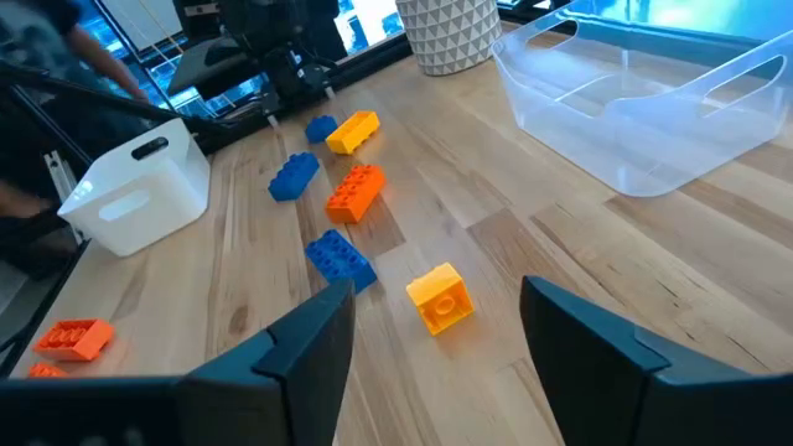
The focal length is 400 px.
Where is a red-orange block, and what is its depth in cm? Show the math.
Pixel: (356, 192)
Opposite edges: (335, 222), (373, 166)
Apparent size = √((373 − 335)² + (222 − 166)²) = 68 px
Actual size ≈ 6.8 cm
Distance from the camera = focal length × actual size ÷ apparent size = 400 × 6.8 ÷ 68 = 40.0 cm
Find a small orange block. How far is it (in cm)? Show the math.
Pixel: (436, 290)
Opposite edges: (428, 273), (455, 322)
Apparent size = √((455 − 428)² + (322 − 273)²) = 56 px
Actual size ≈ 3.6 cm
Distance from the camera = focal length × actual size ÷ apparent size = 400 × 3.6 ÷ 56 = 25.7 cm
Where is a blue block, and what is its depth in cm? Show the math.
Pixel: (340, 262)
Opposite edges: (325, 278), (354, 249)
Apparent size = √((354 − 325)² + (278 − 249)²) = 41 px
Actual size ≈ 3.2 cm
Distance from the camera = focal length × actual size ÷ apparent size = 400 × 3.2 ÷ 41 = 31.2 cm
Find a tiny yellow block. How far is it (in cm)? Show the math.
Pixel: (362, 124)
Opposite edges: (334, 151), (373, 112)
Apparent size = √((373 − 334)² + (151 − 112)²) = 55 px
Actual size ≈ 7.2 cm
Distance from the camera = focal length × actual size ÷ apparent size = 400 × 7.2 ÷ 55 = 52.4 cm
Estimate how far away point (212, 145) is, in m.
0.699
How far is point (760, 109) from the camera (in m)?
0.259
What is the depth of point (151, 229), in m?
0.493
